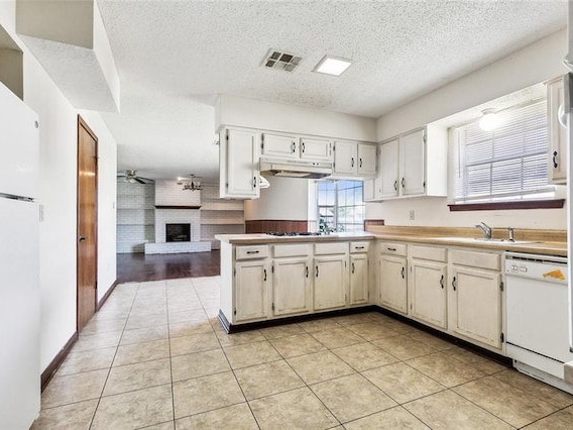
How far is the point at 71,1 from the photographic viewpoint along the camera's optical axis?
6.29 ft

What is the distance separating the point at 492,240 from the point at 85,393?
3406 millimetres

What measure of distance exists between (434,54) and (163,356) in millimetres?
3425

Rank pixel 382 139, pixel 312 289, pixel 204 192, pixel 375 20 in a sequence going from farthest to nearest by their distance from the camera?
pixel 204 192 > pixel 382 139 > pixel 312 289 > pixel 375 20

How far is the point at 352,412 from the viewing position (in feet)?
5.84

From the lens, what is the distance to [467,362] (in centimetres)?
236

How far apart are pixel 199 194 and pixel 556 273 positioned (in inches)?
406

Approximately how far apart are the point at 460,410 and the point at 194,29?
10.1 feet

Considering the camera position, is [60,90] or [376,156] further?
[376,156]

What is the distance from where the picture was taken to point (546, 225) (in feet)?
8.26

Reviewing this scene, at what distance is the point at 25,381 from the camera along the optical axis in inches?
60.2

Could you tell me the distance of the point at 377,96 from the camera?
11.5 ft

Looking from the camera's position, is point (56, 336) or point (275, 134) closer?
point (56, 336)

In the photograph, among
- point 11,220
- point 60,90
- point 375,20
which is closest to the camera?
point 11,220

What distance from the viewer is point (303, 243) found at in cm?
331

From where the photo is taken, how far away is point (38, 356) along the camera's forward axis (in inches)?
67.4

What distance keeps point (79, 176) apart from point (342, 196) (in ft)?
14.1

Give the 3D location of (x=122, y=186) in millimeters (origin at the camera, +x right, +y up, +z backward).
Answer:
(-5592, 984, -10523)

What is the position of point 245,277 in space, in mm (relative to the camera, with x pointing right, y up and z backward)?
(-410, -625, -3081)

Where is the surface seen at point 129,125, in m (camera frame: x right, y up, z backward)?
(-2.35, 1.34, -4.63)

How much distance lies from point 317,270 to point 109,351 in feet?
6.85

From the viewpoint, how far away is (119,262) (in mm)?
8068
